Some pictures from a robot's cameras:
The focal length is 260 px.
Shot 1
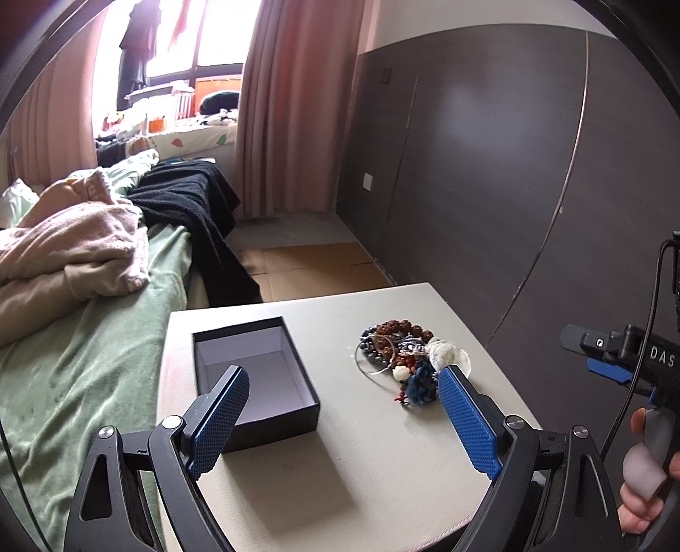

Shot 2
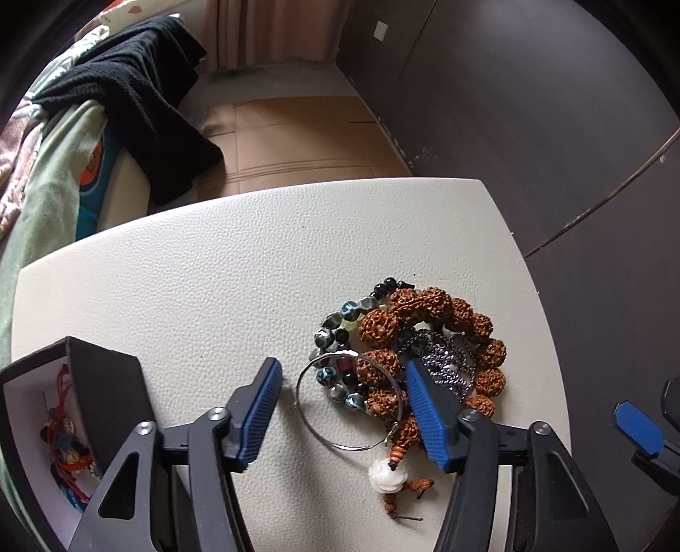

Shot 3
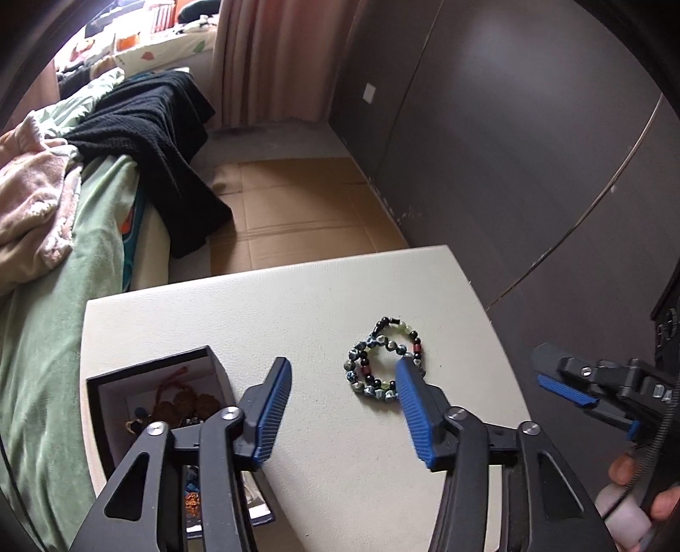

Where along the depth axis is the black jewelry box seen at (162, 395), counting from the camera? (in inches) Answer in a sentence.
The distance between the lens and the black jewelry box seen at (162, 395) is 6.0 inches.
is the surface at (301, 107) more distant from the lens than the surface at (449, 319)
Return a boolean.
true
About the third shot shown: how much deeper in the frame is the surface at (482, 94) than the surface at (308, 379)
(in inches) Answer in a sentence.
Relative to the camera, the surface at (482, 94) is deeper than the surface at (308, 379) by 9.9 inches.
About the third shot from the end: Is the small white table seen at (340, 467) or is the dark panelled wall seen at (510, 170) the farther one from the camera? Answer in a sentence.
Given the small white table seen at (340, 467) and the dark panelled wall seen at (510, 170), the farther one from the lens is the dark panelled wall.
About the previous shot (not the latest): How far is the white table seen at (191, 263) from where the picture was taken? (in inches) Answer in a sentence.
Looking through the camera, the white table seen at (191, 263) is about 4.9 inches away.
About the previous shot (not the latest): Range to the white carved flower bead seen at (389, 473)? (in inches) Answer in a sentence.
By my estimate, the white carved flower bead seen at (389, 473) is 3.8 inches from the camera.
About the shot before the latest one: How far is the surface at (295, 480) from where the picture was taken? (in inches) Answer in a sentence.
The picture puts the surface at (295, 480) at a depth of 4.0 inches.
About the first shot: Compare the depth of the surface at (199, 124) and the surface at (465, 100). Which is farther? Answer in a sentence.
For the surface at (199, 124) versus the surface at (465, 100), the deeper object is the surface at (199, 124).
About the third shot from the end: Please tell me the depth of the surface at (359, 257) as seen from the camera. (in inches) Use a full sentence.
The distance from the camera to the surface at (359, 257) comes out to 52.9 inches.
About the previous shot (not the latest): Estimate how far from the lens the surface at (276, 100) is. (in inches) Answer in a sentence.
Along the camera's viewing axis, the surface at (276, 100) is 32.1 inches out.
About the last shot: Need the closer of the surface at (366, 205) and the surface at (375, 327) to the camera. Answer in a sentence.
Of the surface at (366, 205) and the surface at (375, 327), the shallower in depth is the surface at (375, 327).
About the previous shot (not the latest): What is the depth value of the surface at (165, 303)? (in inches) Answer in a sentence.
Seen from the camera, the surface at (165, 303) lies at a depth of 4.6 inches.
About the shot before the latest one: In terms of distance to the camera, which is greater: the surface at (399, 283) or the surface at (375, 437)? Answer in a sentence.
Comparing the surface at (375, 437) and the surface at (399, 283), the more distant object is the surface at (399, 283).
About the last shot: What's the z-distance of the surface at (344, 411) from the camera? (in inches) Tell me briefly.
The depth of the surface at (344, 411) is 7.5 inches.
